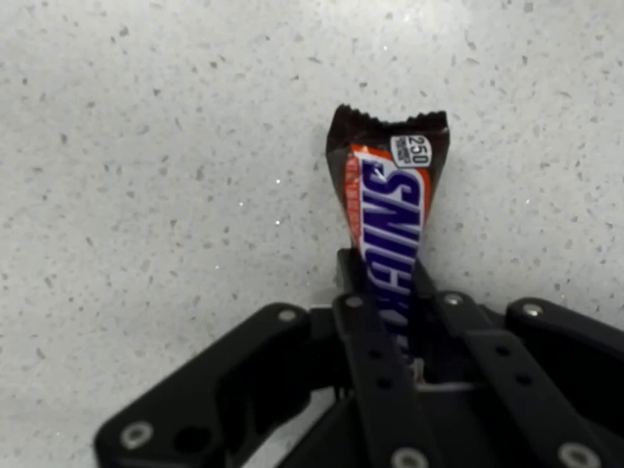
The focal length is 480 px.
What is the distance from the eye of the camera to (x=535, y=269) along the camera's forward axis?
0.585 ft

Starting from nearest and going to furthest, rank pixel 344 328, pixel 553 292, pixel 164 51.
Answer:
pixel 344 328, pixel 164 51, pixel 553 292

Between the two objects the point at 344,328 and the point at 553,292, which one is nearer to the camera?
the point at 344,328

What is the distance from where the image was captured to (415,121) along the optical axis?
150mm

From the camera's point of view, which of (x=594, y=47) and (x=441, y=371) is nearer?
(x=441, y=371)

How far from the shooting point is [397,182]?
0.143 metres

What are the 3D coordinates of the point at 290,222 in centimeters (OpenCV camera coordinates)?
(-0.8, -0.4, 16.8)

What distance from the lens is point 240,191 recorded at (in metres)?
0.165

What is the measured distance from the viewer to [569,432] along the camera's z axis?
3.05 inches

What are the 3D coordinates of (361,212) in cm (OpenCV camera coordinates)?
(1.5, -0.7, 14.5)

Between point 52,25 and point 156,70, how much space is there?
0.117 feet

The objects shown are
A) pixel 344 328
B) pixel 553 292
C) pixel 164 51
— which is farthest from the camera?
pixel 553 292

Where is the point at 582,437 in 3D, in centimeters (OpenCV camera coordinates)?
(4.2, 3.2, 7.7)

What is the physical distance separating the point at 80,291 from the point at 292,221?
0.263 feet

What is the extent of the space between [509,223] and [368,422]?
0.389 feet

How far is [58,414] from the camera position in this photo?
175 mm

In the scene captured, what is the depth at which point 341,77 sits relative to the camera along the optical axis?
16.1 cm

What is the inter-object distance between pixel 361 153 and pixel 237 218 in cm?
5.1

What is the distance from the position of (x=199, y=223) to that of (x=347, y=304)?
0.215 feet

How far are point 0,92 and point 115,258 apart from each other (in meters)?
0.066

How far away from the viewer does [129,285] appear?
6.62 inches

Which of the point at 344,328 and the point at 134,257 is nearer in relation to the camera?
the point at 344,328

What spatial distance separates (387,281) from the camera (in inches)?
5.78
